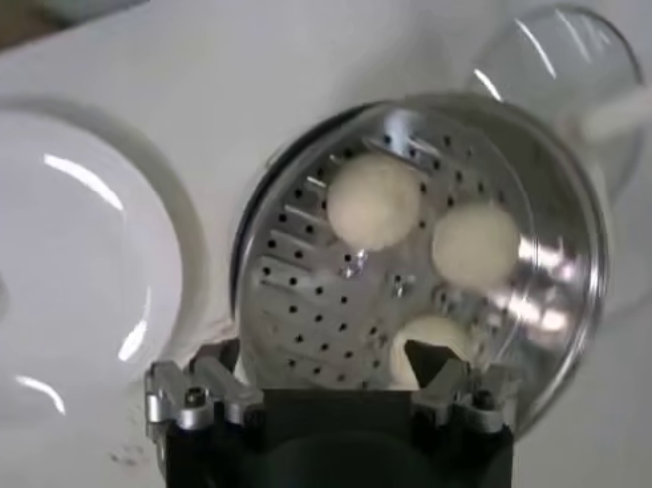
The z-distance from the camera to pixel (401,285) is 15.4 inches.
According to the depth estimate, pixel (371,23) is 19.4 inches from the camera.
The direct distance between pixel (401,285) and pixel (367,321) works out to 1.7 inches.
